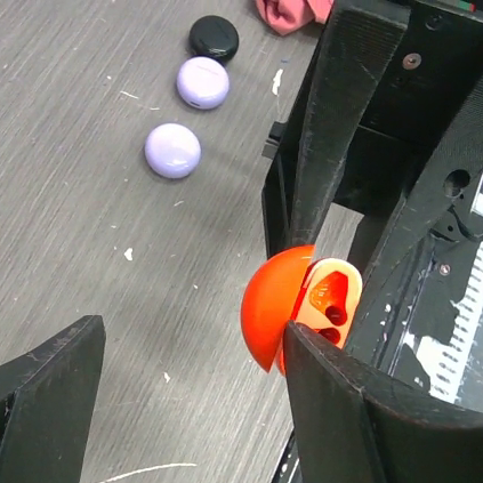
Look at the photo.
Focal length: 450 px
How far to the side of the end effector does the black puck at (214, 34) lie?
Something like 0.016 m to the right.
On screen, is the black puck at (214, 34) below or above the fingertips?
In the shot, the black puck at (214, 34) is above the fingertips.
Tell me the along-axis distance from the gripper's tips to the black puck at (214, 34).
Approximately 0.367 m.
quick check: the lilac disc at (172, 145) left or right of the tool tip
Left for the lilac disc at (172, 145).
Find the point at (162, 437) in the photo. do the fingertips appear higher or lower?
In the photo, the fingertips appear higher than the point at (162, 437).
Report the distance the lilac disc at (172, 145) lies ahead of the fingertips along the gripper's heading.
Something like 0.252 m.
